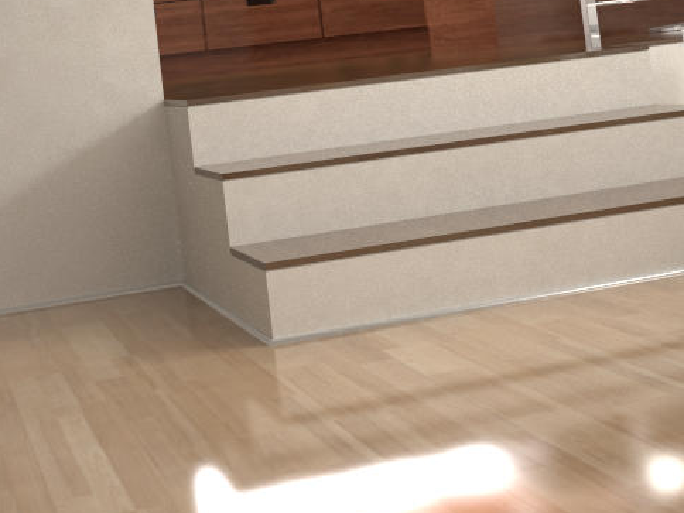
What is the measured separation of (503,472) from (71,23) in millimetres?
1730

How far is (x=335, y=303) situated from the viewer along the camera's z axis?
2.42 meters

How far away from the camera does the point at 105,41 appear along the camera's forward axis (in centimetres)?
294

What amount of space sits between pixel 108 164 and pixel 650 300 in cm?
129

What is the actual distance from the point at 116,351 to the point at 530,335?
0.78 metres

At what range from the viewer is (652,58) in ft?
11.4

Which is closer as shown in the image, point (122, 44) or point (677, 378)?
point (677, 378)

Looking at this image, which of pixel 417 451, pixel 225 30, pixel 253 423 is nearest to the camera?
pixel 417 451

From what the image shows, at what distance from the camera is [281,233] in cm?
264

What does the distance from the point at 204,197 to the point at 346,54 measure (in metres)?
3.69

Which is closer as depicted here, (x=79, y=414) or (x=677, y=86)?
(x=79, y=414)

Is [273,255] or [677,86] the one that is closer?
[273,255]

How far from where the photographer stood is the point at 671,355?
6.82ft

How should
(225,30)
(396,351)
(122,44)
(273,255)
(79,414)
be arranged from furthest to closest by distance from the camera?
1. (225,30)
2. (122,44)
3. (273,255)
4. (396,351)
5. (79,414)

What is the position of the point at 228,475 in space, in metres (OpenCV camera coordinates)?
(-0.15, 0.28, 1.71)

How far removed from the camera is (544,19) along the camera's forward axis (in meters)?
4.77

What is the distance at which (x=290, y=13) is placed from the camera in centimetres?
616

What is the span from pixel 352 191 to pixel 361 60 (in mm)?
2977

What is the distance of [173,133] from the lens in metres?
2.97

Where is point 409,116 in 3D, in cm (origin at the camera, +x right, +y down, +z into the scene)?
(16, -33, 297)

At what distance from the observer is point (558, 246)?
2.57 metres

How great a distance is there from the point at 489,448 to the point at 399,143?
4.03 ft

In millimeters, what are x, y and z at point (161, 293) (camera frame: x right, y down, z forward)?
(-428, 87, 3001)
